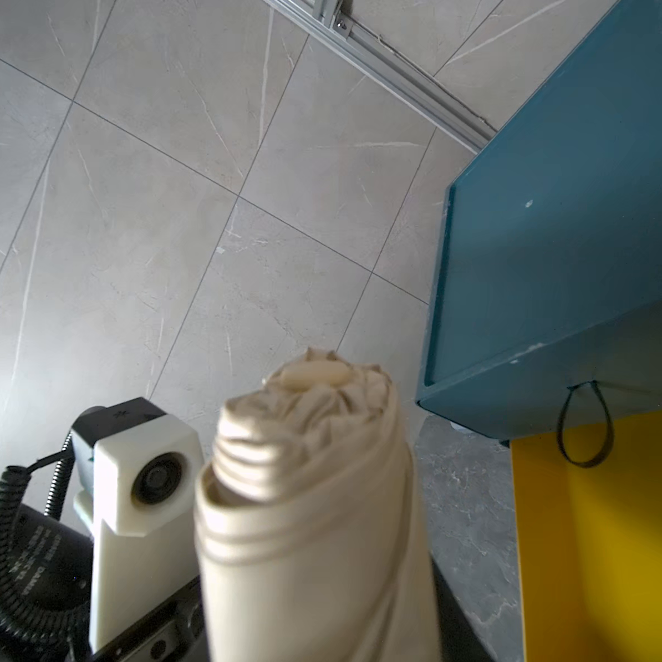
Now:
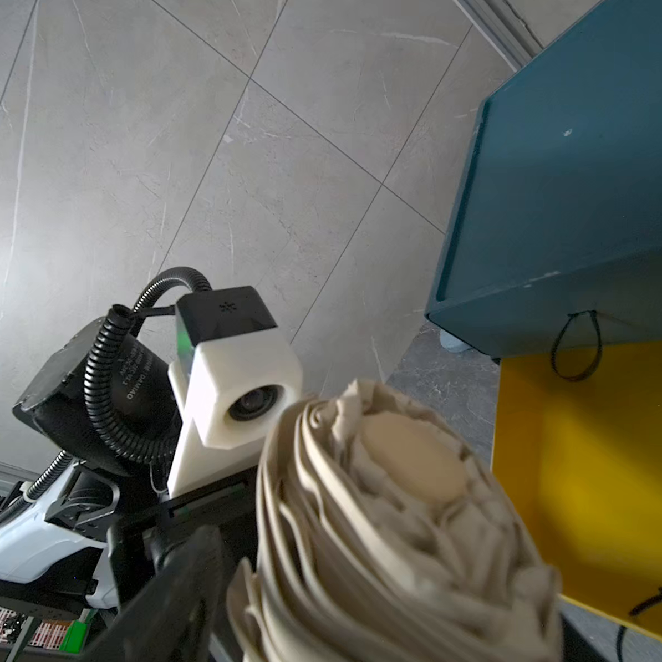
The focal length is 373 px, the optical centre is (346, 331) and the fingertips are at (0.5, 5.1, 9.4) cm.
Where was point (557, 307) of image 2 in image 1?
[554, 381]
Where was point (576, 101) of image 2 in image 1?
[532, 174]
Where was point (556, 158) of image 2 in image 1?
[525, 228]
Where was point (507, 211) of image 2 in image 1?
[484, 285]
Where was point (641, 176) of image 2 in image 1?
[610, 234]
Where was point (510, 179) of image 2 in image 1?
[485, 255]
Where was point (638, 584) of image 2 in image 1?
out of view
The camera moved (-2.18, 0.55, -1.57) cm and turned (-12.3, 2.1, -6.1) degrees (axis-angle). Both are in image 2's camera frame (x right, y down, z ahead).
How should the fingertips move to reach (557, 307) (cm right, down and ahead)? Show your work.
Match in image 1: (554, 381)
Lens distortion: small
With the camera's turn undone = (554, 381) rotated by (12.3, -2.1, 6.1) degrees = (532, 321)
Disparity in x = 532 − 557 = -25 px
Pixels from centre = 532 − 346 = 186 px
Depth = (focal length × move right − pixels from centre × move ahead) ÷ disparity = (373 × (-2.18) − 186 × (-1.57)) ÷ (-25) = (-813.14 − (-292.02)) ÷ (-25) = -521.12 ÷ (-25) = 20.8 cm
Right of the camera = (x − centre x) × depth ÷ focal length = (557 − 346) × 20.8 ÷ 373 = 11.8 cm
Down from the camera = (y − centre y) × depth ÷ focal length = (307 − 331) × 20.8 ÷ 373 = -1.3 cm
Offset = (right, down, depth) − fingertips = (11.8, -1.3, 20.8) − (0.5, 5.1, 9.4) = (11.3, -6.4, 11.4) cm
If I closed now, would that point be between the fingertips? no
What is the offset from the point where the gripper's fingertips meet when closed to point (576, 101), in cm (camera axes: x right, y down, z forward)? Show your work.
Match in image 1: (532, 174)
Lens distortion: small, but non-square pixels can throw off triangulation
Depth ≈ 22.9 cm
Right of the camera ≈ 14.2 cm
Down from the camera ≈ -13.2 cm
Offset = (right, down, depth) − fingertips = (14.2, -13.2, 22.9) − (0.5, 5.1, 9.4) = (13.7, -18.3, 13.5) cm
If I closed now, would that point be between the fingertips? no
